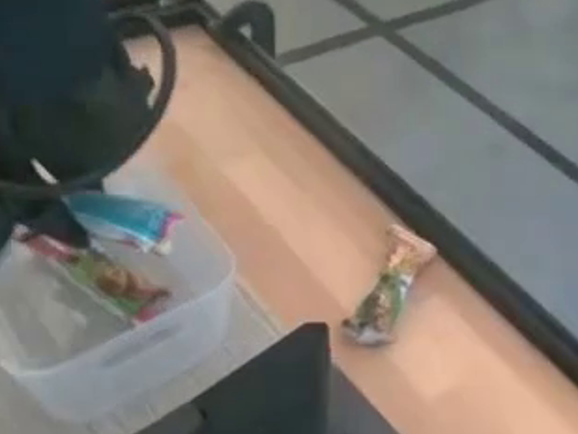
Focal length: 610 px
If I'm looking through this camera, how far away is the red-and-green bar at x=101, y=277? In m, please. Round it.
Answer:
Around 0.46m.
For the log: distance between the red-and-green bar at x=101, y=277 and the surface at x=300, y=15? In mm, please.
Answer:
Around 2163mm.
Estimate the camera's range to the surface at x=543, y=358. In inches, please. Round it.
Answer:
Around 17in.
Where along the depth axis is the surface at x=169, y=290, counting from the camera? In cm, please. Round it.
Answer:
Around 46cm.
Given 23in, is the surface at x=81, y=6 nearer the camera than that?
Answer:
Yes.
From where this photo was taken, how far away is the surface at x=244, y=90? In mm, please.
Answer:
Around 655mm.
